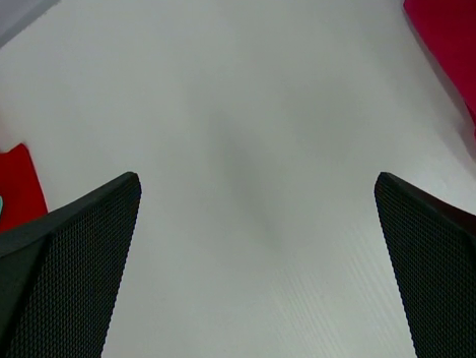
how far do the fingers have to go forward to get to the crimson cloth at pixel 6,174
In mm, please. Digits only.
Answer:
163
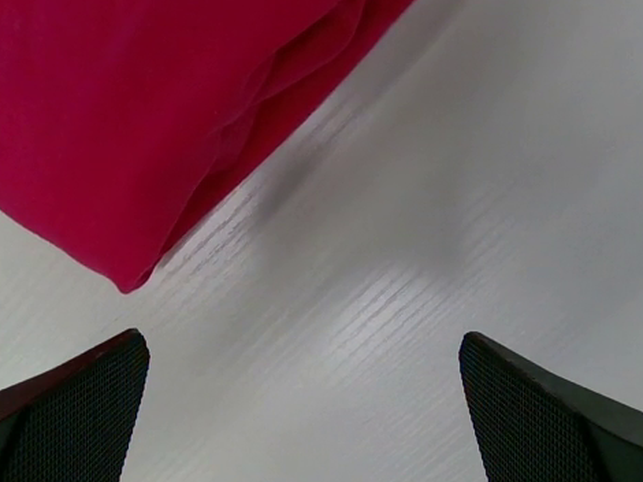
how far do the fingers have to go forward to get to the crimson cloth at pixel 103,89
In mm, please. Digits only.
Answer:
56
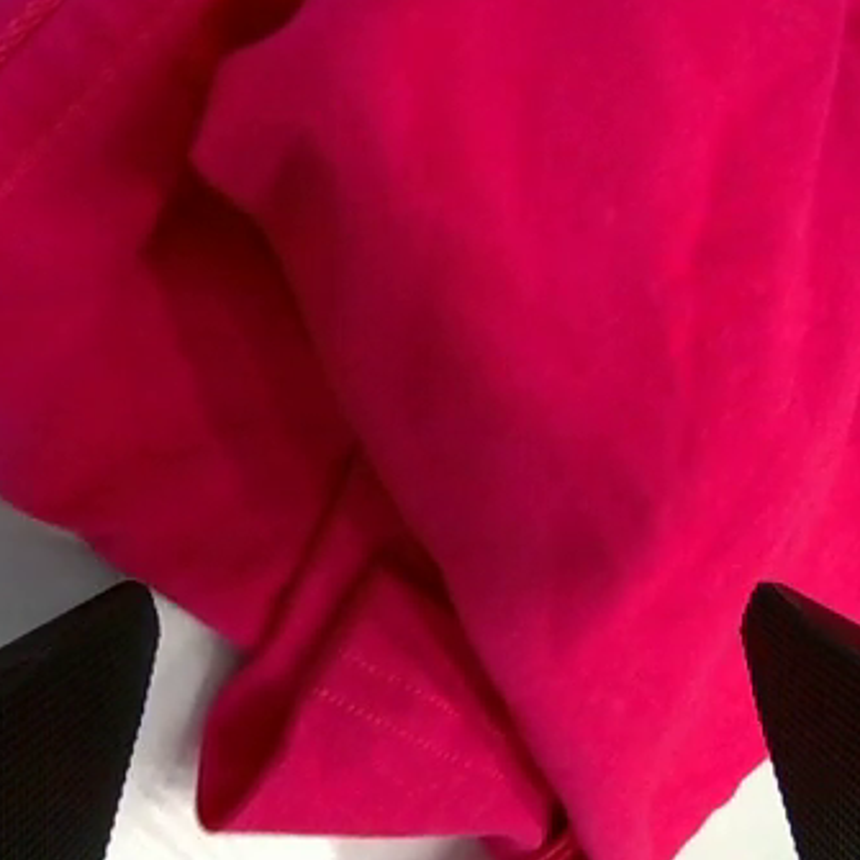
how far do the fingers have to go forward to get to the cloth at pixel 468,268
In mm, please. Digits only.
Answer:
11
